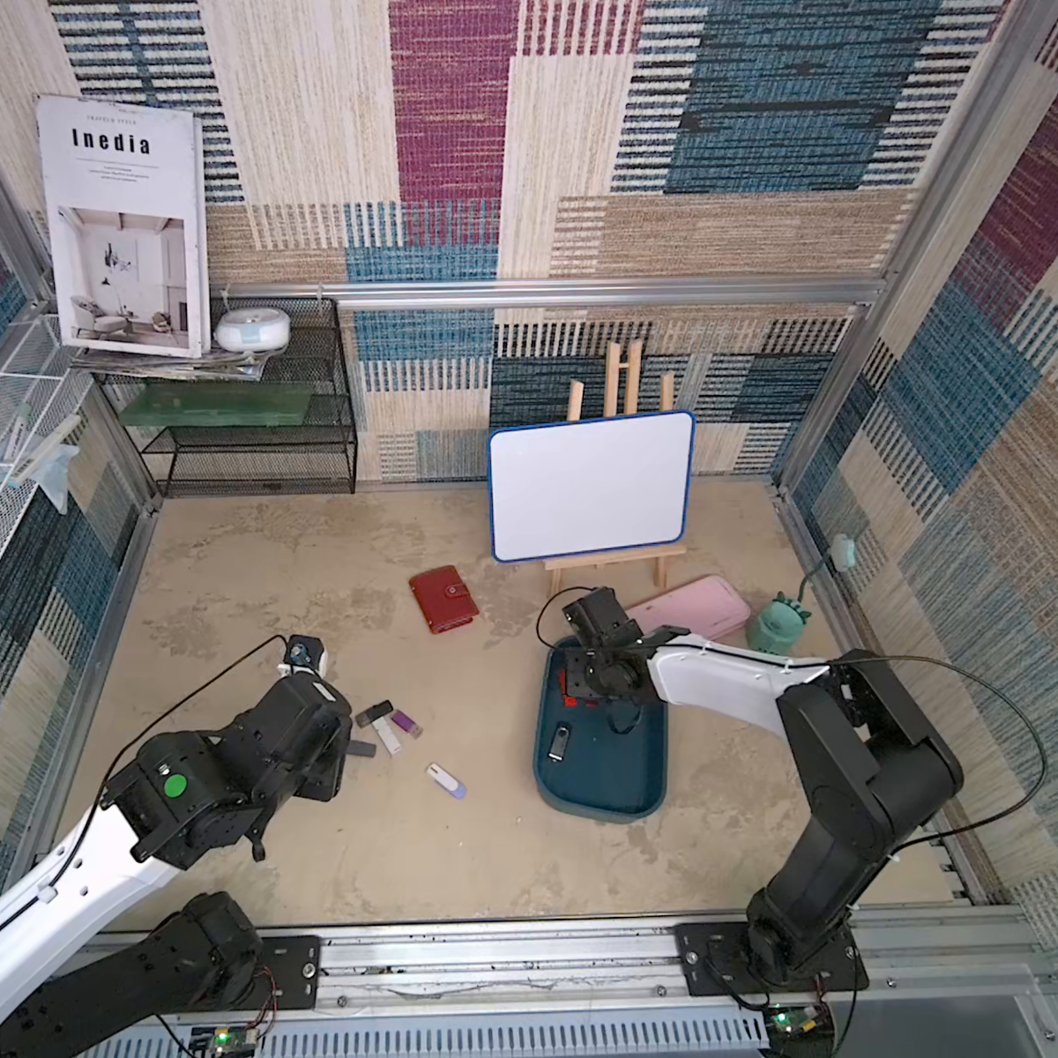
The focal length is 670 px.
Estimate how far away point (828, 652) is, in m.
1.022
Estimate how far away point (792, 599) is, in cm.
94.9
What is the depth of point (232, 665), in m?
0.673
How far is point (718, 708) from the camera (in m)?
0.618
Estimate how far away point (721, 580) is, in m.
1.059
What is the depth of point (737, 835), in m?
0.844
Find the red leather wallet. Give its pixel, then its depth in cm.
(448, 606), 105.8 cm
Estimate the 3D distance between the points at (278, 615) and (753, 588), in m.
0.767
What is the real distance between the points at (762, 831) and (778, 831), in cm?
2.1
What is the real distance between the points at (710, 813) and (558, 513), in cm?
44.7
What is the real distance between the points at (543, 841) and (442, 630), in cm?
33.5
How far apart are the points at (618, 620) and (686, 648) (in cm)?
12.6
